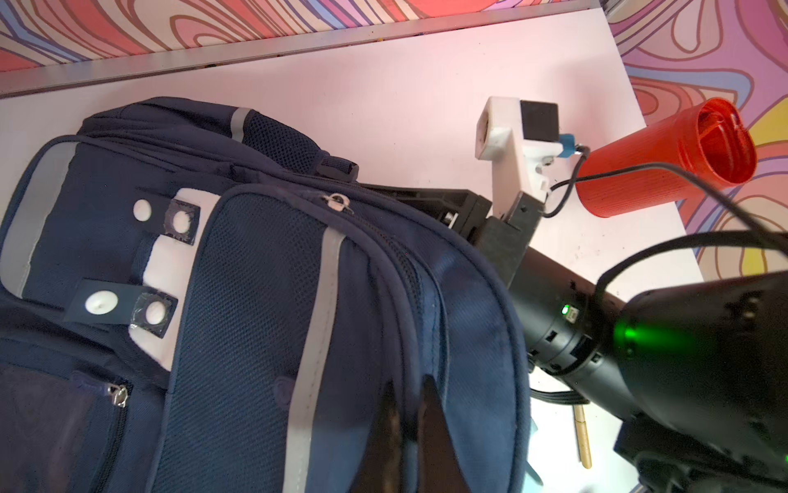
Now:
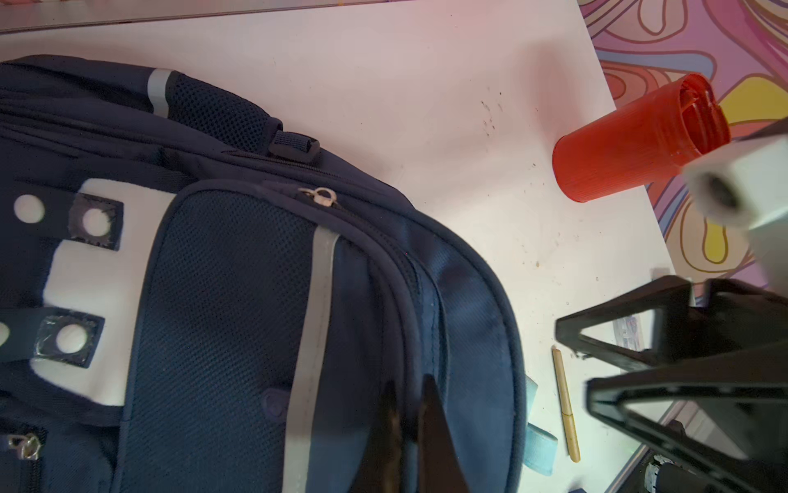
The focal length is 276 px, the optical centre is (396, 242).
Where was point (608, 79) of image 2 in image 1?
[639, 96]
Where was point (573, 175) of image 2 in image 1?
[596, 191]
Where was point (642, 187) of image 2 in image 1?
[670, 206]
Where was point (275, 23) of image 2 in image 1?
[326, 60]
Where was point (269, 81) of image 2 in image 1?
[320, 109]
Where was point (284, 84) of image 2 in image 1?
[332, 112]
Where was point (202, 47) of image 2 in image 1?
[268, 83]
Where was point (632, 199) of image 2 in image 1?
[659, 217]
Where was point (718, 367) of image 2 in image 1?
moved
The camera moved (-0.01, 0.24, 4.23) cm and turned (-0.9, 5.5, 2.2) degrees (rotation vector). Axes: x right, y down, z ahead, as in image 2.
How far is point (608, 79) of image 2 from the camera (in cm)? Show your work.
Same point in image 1: (639, 96)
Lens distortion: small, but non-square pixels can throw off triangulation
Depth by eye ≈ 55.9 cm
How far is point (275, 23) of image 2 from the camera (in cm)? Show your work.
Same point in image 1: (326, 60)
Lens distortion: small, but non-square pixels can throw off triangulation
Depth by eye ≈ 30.3 cm
